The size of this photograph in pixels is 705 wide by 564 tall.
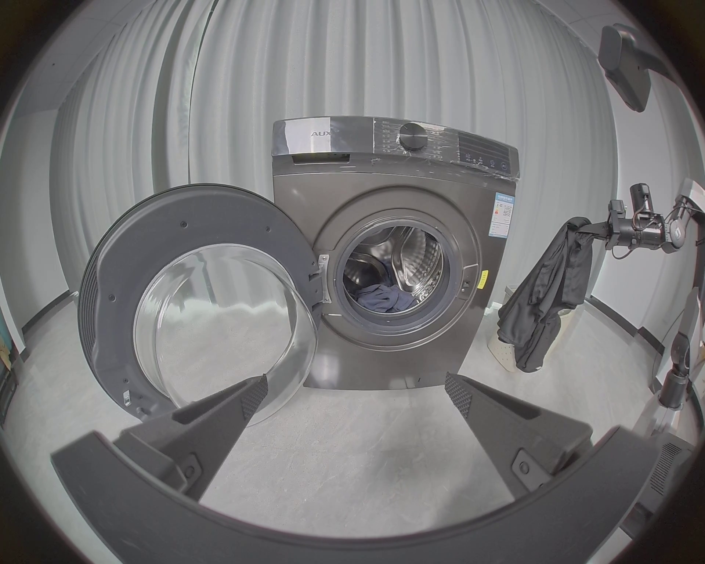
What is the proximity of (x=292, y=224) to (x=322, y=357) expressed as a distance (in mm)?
432

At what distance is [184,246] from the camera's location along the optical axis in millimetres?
193

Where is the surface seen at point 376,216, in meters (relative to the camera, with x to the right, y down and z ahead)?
(0.054, -0.147, 0.414)

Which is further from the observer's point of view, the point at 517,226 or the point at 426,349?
the point at 517,226

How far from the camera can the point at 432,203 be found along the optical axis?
0.394 meters

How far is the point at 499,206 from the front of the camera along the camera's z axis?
1.247ft

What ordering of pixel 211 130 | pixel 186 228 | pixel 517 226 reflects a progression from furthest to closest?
pixel 517 226 > pixel 211 130 > pixel 186 228

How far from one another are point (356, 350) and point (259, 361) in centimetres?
30.5

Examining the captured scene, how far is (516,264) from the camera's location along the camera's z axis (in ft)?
3.504

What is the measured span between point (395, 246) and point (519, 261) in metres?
1.035

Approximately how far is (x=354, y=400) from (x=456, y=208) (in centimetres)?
69.7

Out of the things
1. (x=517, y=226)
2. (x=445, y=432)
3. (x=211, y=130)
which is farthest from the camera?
(x=517, y=226)

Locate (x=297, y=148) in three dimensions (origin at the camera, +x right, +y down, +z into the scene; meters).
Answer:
(-0.111, -0.271, 0.331)

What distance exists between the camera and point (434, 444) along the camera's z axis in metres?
0.468

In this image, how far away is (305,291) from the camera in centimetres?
39.8

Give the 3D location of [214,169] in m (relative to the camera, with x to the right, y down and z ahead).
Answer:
(-0.733, -0.597, 0.786)

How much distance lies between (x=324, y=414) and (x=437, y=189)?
2.466ft

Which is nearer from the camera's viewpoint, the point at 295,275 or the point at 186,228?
the point at 186,228

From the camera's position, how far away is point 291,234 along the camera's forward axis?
33.1cm

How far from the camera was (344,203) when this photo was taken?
393mm

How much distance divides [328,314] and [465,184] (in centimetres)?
47.5

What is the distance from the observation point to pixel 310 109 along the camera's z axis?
0.692m
